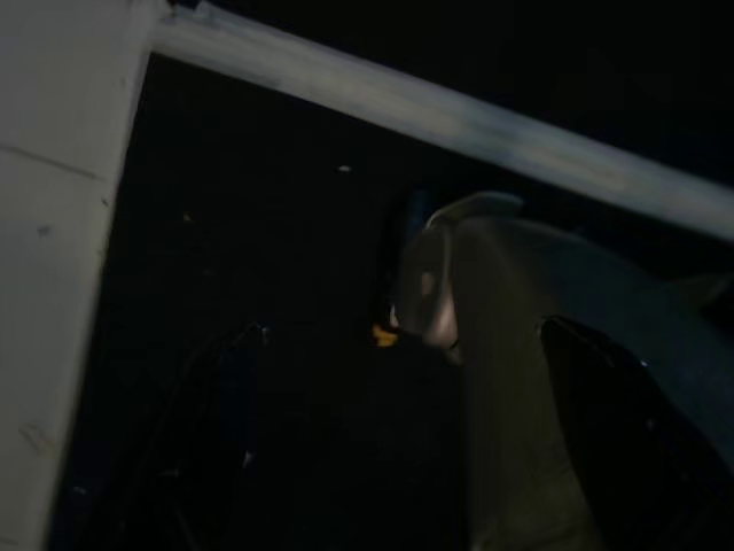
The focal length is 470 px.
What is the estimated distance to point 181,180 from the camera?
0.565m

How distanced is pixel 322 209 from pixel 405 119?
0.482ft

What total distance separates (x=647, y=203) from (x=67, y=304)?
0.746m

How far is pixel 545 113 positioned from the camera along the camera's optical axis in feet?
1.849

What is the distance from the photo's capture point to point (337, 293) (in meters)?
0.596

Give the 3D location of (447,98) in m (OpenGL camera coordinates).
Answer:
(0.092, 0.211, -0.559)

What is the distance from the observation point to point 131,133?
0.549 m

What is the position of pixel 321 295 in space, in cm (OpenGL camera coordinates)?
(-6.3, -2.7, -59.7)

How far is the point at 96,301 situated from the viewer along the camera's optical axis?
589 millimetres

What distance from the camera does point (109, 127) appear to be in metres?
0.549

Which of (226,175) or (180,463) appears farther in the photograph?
(226,175)

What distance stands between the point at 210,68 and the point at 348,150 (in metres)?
0.183

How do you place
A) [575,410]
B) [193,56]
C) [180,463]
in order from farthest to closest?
[193,56] → [575,410] → [180,463]

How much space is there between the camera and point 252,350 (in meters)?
0.099

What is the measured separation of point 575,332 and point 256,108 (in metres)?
0.529

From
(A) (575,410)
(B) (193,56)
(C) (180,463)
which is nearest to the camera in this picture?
(C) (180,463)

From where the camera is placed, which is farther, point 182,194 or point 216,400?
point 182,194

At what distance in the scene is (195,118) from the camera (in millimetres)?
550

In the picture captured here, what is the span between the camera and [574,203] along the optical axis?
58.4 cm

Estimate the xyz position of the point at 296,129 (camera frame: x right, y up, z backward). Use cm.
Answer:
(-8.9, 17.3, -55.6)

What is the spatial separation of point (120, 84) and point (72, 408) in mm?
418

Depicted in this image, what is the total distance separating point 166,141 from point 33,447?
0.450 meters

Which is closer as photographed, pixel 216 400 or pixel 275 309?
pixel 216 400
